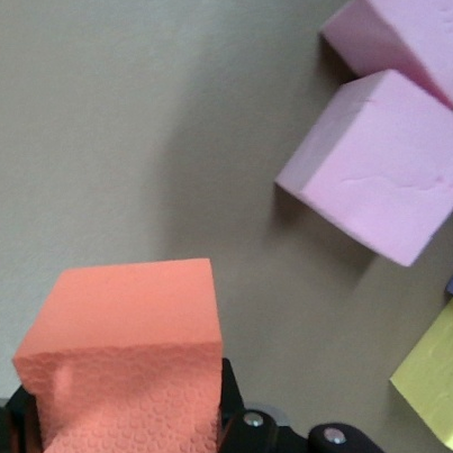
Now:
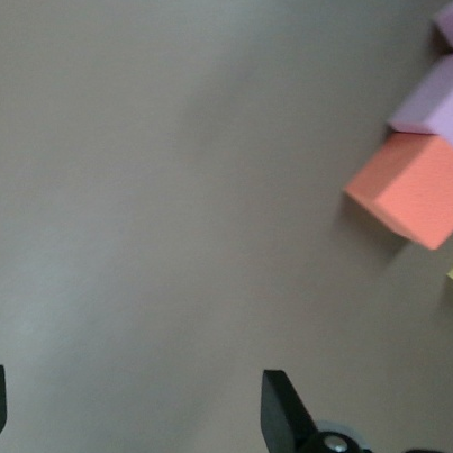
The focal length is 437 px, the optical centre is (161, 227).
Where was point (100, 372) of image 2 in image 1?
out of view
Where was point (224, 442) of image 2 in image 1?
out of view
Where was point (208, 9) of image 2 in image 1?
[5, 44]
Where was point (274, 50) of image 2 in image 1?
[104, 92]
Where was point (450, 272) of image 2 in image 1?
[393, 375]
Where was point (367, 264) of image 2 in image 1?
[276, 373]
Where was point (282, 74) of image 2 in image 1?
[120, 125]
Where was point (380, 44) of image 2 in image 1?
[251, 72]
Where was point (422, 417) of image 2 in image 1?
out of view
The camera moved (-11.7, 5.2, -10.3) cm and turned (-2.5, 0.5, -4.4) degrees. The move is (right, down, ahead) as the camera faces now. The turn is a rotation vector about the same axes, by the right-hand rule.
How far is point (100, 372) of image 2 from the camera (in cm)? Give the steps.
In image 1: out of view, so can't triangulate
Depth by eye ≈ 42.0 cm
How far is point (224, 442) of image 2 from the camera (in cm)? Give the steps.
In image 1: out of view, so can't triangulate
Depth by eye ≈ 43.0 cm
